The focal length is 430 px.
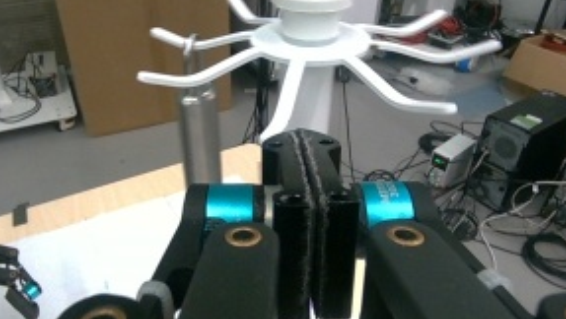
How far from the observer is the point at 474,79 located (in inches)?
105.59

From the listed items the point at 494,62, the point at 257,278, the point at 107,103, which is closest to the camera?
the point at 257,278

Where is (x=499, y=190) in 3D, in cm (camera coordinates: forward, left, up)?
(163.8, -79.6, -11.2)

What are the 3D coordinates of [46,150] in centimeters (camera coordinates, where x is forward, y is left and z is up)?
(186.1, 107.1, 4.0)

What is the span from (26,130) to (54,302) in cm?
176.9

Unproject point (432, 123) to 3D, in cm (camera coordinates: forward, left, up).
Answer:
(226.1, -76.6, 19.0)

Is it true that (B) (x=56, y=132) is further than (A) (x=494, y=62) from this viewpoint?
No

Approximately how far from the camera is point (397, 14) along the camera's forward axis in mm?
3027

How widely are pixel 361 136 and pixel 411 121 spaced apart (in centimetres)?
32.3

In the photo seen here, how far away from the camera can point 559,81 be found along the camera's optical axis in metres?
2.30

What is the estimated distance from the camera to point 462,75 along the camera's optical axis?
2.71 meters

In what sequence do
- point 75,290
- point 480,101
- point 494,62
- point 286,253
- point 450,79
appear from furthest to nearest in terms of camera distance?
point 494,62 > point 450,79 > point 480,101 > point 75,290 > point 286,253

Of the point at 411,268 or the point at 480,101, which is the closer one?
the point at 411,268

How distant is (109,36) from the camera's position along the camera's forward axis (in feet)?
5.82

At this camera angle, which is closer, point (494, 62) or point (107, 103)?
point (107, 103)

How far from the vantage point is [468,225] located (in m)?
1.59

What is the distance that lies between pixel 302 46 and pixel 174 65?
1965 millimetres

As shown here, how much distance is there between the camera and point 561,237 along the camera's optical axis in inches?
60.80

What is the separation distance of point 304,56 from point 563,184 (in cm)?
165.4

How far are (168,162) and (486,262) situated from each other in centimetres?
127.1

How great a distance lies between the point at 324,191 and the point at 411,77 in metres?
2.74

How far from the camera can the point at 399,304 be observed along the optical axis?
0.207 ft

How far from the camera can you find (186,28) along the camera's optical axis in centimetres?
191.7
